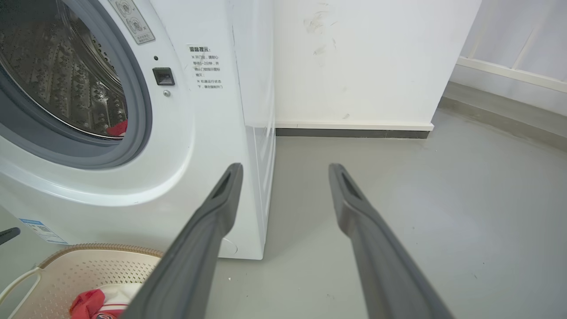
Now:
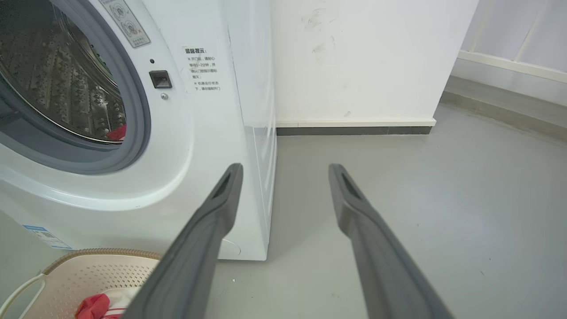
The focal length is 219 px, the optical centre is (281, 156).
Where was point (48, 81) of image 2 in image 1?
[50, 75]
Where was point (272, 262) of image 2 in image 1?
[269, 261]
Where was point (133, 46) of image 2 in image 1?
[138, 42]
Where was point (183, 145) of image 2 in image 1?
[184, 143]
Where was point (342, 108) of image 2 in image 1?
[341, 110]
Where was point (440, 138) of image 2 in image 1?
[438, 143]
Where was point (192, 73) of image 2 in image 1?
[195, 71]
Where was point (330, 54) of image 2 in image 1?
[331, 56]
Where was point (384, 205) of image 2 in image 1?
[381, 208]
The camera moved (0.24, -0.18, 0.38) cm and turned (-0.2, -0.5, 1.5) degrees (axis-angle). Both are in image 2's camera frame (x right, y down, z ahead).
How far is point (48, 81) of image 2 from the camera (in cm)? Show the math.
Match in image 1: (50, 75)
Lens distortion: too large to triangulate
Depth by eye ≈ 46.2 cm
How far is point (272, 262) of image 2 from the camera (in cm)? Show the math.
Match in image 1: (269, 261)
Lens distortion: small
Without the rotation = (269, 261) rotated by (0.2, 0.5, -1.5) degrees = (274, 260)
Disparity in x = 274 − 272 = 2 px, too small to triangulate
Depth by eye ≈ 57.0 cm
